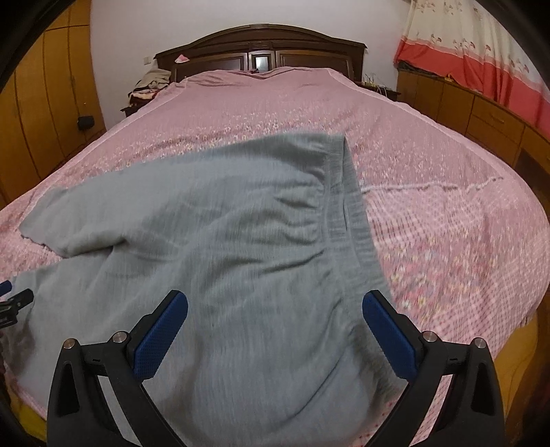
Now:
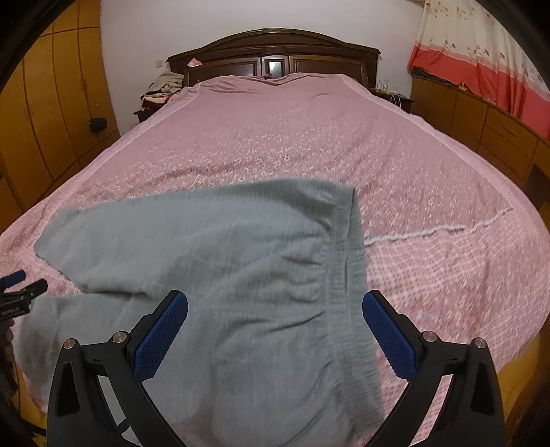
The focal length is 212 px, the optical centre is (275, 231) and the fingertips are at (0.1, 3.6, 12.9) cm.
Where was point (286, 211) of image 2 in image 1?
[277, 164]
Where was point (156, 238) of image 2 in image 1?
[142, 197]
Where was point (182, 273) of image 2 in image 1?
[168, 219]
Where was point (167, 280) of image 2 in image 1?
[150, 226]
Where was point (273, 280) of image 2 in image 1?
[266, 219]
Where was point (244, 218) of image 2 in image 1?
[234, 170]
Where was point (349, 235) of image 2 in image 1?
[343, 180]
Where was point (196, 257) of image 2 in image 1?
[183, 202]
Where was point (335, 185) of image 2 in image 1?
[325, 136]
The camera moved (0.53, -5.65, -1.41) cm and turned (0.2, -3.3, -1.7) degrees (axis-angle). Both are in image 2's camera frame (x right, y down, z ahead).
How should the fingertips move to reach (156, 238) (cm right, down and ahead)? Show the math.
Same point in image 1: (142, 197)
Lens distortion: too large to triangulate
Depth ≈ 25.6 cm
Right of the camera ≈ -16.2 cm
Down from the camera ≈ 0.9 cm
Offset = (right, down, depth) - fingertips = (-16.2, 0.9, 25.6) - (0.1, 3.6, 12.9) = (-16.3, -2.7, 12.7) cm
Is that point where the fingertips would close? no
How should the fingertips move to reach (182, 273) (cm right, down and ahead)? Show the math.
Same point in image 1: (168, 219)
Lens distortion: too large to triangulate
Depth ≈ 19.7 cm
Right of the camera ≈ -9.4 cm
Down from the camera ≈ 4.2 cm
Offset = (right, down, depth) - fingertips = (-9.4, 4.2, 19.7) - (0.1, 3.6, 12.9) = (-9.5, 0.6, 6.8) cm
Is that point where the fingertips would close? no
